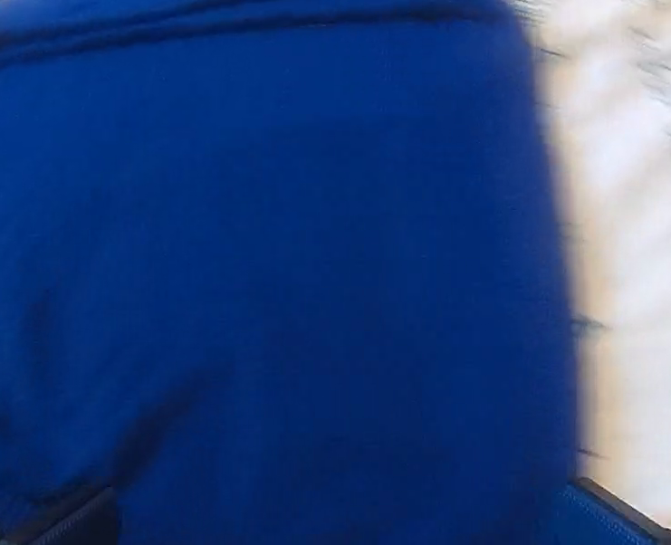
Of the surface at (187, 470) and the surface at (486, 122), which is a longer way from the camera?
surface at (486, 122)
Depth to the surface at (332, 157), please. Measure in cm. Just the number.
27.1
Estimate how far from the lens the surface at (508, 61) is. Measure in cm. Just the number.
31.2
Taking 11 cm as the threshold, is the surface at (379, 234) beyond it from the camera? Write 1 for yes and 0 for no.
1
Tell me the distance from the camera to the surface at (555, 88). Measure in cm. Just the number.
29.7
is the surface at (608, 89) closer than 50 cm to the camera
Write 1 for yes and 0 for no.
1
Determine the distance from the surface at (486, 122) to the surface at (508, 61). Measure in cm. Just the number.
5.5
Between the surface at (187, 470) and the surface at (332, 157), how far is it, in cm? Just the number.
14.1
